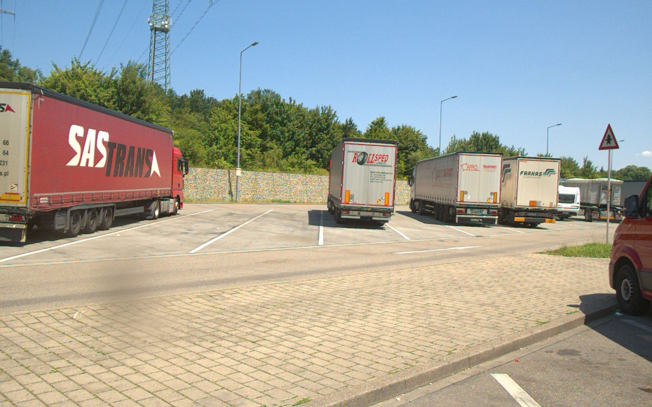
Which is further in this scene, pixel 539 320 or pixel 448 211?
pixel 448 211

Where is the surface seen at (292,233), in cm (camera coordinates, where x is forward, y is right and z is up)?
(2249, -131, -112)

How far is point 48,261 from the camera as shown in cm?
1306

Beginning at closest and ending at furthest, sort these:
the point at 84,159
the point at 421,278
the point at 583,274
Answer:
the point at 421,278 < the point at 583,274 < the point at 84,159

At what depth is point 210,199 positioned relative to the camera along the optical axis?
46648 millimetres

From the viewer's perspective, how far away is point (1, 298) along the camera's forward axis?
26.7ft

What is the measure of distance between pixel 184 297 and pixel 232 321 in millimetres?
1458

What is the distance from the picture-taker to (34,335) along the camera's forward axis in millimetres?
5556

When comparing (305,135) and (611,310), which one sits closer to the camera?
(611,310)

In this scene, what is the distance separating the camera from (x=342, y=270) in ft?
38.9

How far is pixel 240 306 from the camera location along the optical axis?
23.6 feet

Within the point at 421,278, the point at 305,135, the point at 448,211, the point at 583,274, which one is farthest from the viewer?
the point at 305,135

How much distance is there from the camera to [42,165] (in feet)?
50.1

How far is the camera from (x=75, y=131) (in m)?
17.3

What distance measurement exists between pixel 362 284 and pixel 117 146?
46.6ft

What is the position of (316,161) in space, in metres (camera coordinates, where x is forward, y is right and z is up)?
(60.84, -1.01, 4.23)

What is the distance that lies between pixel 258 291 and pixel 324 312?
168cm

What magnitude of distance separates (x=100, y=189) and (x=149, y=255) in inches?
230

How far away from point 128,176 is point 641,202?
18.6 m

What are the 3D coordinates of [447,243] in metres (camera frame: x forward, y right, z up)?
(20.15, 4.27, -1.36)

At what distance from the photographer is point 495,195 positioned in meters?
32.0

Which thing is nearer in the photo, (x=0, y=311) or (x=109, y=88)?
(x=0, y=311)

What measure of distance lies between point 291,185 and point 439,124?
2421 cm
